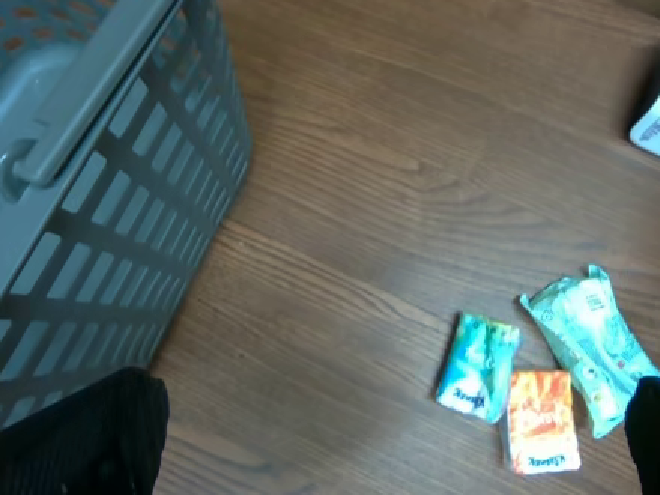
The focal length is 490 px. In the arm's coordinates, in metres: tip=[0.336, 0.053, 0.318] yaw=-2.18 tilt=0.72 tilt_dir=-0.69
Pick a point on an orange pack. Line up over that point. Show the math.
Orange pack: pixel (538, 420)
Where the gripper would land: (364, 366)
Offset right in the image ≈ 0.136 m
Offset up in the image ≈ -0.039 m
Image right, in the arm's axes = (cos(yaw), sin(yaw)) = (cos(-2.18), sin(-2.18)) = (-0.572, -0.820)
Image up, in the arm's axes = (-sin(yaw), cos(yaw)) = (0.820, -0.572)
Move = offset right × image right + offset up × image up = 0.136 × (-0.572, -0.820) + (-0.039) × (0.820, -0.572) = (-0.110, -0.089) m
Target = tip + move = (0.336, 0.053) + (-0.110, -0.089) = (0.226, -0.036) m
Distance to move = √((-0.110)² + (-0.089)²) = 0.141 m
Lined up already (within 0.02 m)? 0.141 ≥ 0.02, so no
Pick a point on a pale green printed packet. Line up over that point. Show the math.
Pale green printed packet: pixel (573, 309)
Where the gripper would land: (364, 366)
Offset right in the image ≈ 0.172 m
Offset up in the image ≈ 0.047 m
Image right, in the arm's axes = (cos(yaw), sin(yaw)) = (cos(-2.18), sin(-2.18)) = (-0.572, -0.820)
Image up, in the arm's axes = (-sin(yaw), cos(yaw)) = (0.820, -0.572)
Move = offset right × image right + offset up × image up = 0.172 × (-0.572, -0.820) + 0.047 × (0.820, -0.572) = (-0.060, -0.168) m
Target = tip + move = (0.336, 0.053) + (-0.060, -0.168) = (0.276, -0.115) m
Distance to move = √((-0.060)² + (-0.168)²) = 0.178 m
Lined up already (within 0.02 m)? 0.178 ≥ 0.02, so no
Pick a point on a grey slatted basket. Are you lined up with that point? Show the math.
Grey slatted basket: pixel (81, 140)
Where the gripper would land: (364, 366)
Offset right in the image ≈ -0.100 m
Offset up in the image ≈ 0.077 m
Image right, in the arm's axes = (cos(yaw), sin(yaw)) = (cos(-2.18), sin(-2.18)) = (-0.572, -0.820)
Image up, in the arm's axes = (-sin(yaw), cos(yaw)) = (0.820, -0.572)
Move = offset right × image right + offset up × image up = -0.100 × (-0.572, -0.820) + 0.077 × (0.820, -0.572) = (0.120, 0.038) m
Target = tip + move = (0.336, 0.053) + (0.120, 0.038) = (0.456, 0.091) m
Distance to move = √(0.120² + 0.038²) = 0.126 m
Lined up (within 0.02 m)? 0.126 ≥ 0.02, so no
